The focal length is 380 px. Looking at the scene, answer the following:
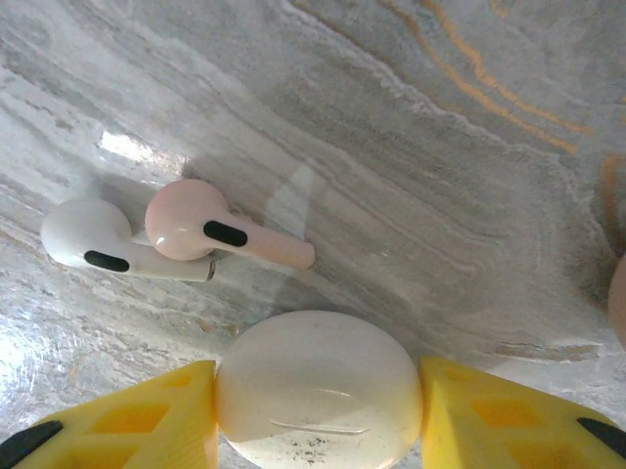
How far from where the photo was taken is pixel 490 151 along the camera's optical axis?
0.225 ft

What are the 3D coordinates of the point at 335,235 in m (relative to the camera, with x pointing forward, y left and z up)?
(0.080, -0.005, 0.000)

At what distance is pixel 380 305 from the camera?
0.089 metres

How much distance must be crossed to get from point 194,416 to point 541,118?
0.270 ft

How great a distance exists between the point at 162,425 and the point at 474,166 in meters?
0.071

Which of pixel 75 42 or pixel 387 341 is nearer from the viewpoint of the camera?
pixel 75 42

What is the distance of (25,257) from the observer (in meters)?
0.089

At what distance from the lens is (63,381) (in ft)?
0.371

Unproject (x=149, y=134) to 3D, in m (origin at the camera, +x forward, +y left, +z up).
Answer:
(0.071, 0.031, 0.019)

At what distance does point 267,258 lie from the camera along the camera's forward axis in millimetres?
73

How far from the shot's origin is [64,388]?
0.378 feet

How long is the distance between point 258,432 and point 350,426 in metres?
0.020

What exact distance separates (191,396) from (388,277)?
0.047 meters

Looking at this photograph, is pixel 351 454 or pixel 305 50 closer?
pixel 305 50

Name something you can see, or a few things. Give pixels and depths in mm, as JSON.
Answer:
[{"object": "charging case", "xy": [315, 356], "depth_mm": 77}, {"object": "pink-tinted earbud", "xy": [191, 225], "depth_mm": 66}, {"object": "white earbud", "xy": [87, 237], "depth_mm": 70}]

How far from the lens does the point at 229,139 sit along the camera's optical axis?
71 millimetres

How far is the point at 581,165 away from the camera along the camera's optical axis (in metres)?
0.069
